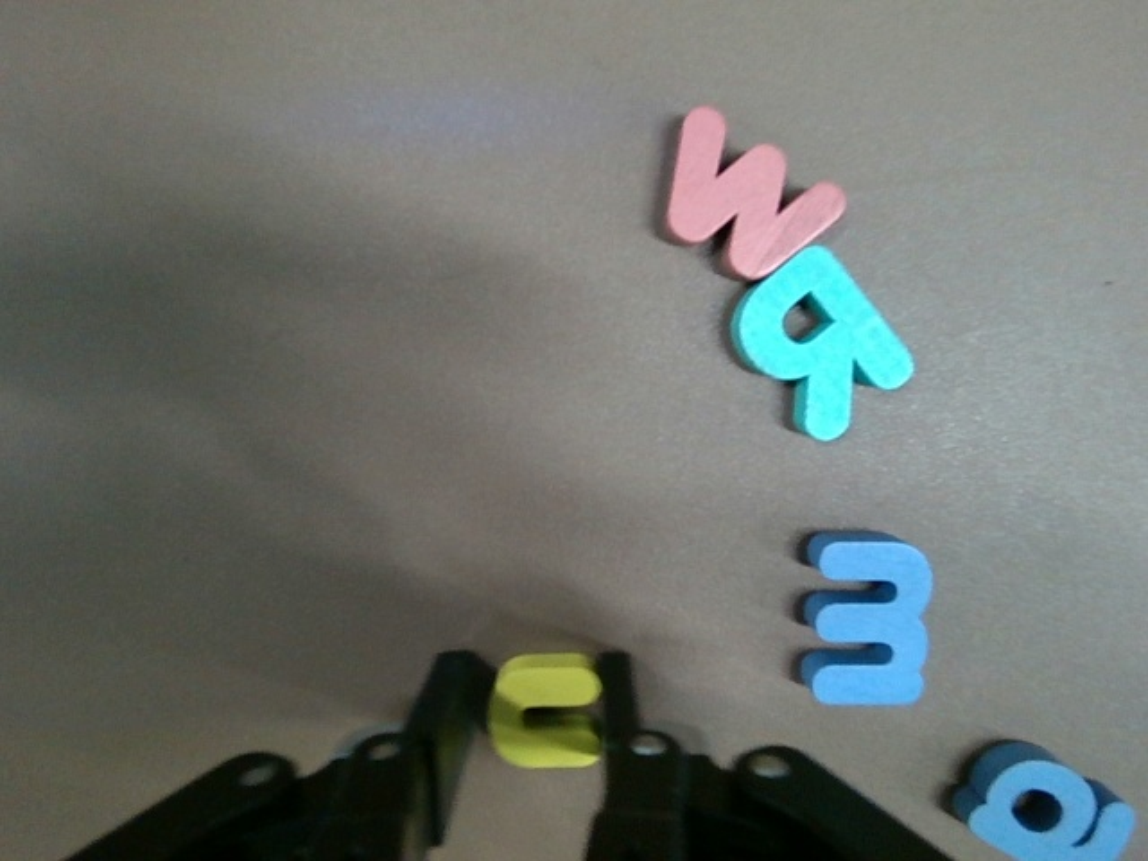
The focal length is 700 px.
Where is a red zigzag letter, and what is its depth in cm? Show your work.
Position in the image: (711, 196)
Endpoints: (676, 162), (807, 244)
Size in the image = √((807 − 676)² + (244 − 162)²) = 155 px
Real size ≈ 3.0 cm
Distance = focal length × real size ÷ size in the image = 700 × 3.0 ÷ 155 = 13.5 cm
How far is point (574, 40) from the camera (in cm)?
14.0
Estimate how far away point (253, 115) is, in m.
0.142
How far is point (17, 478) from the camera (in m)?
0.153
